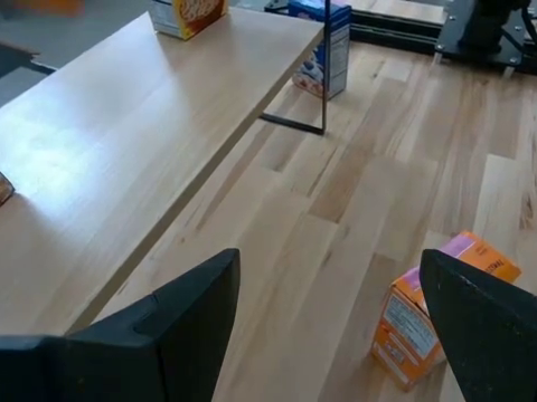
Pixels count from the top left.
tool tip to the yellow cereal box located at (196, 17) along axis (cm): 30
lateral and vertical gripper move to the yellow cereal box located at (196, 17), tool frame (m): left by 0.11; up by 0.11
